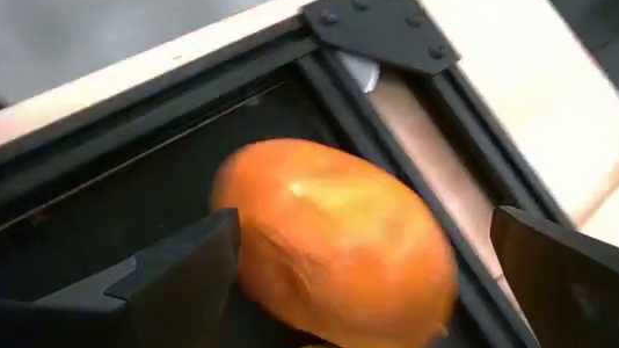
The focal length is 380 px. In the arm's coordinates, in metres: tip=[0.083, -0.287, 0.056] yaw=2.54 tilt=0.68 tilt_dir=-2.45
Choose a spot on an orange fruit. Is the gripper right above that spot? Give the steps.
Orange fruit: at (333, 247)
Spot straight below the gripper: (374, 222)
Gap right in the picture ~ -0.012 m
Gap up in the picture ~ -0.007 m
Picture right, in the arm's axes = (cos(yaw), sin(yaw)) = (cos(2.54), sin(2.54)) = (-0.824, 0.566)
Picture up, in the arm's axes = (-sin(yaw), cos(yaw)) = (-0.566, -0.824)
Move = gap right * picture right + gap up * picture up = -0.012 * (-0.824, 0.566) + (-0.007) * (-0.566, -0.824) = (0.014, -0.001) m
Target = tip + move = (0.083, -0.287) + (0.014, -0.001) = (0.097, -0.288) m
Distance to move = sqrt(0.014**2 + (-0.001)**2) = 0.014 m
Lined up (within 0.02 m)? 0.014 < 0.02, so yes
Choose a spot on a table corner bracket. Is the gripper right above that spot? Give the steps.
Table corner bracket: at (379, 20)
Spot straight below the gripper: (374, 222)
Gap right in the picture ~ 0.024 m
Gap up in the picture ~ 0.112 m
Picture right, in the arm's axes = (cos(yaw), sin(yaw)) = (cos(2.54), sin(2.54)) = (-0.824, 0.566)
Picture up, in the arm's axes = (-sin(yaw), cos(yaw)) = (-0.566, -0.824)
Move = gap right * picture right + gap up * picture up = 0.024 * (-0.824, 0.566) + 0.112 * (-0.566, -0.824) = (-0.083, -0.079) m
Target = tip + move = (0.083, -0.287) + (-0.083, -0.079) = (0.000, -0.366) m
Distance to move = sqrt((-0.083)**2 + (-0.079)**2) = 0.115 m
Lined up (within 0.02 m)? 0.115 >= 0.02, so no
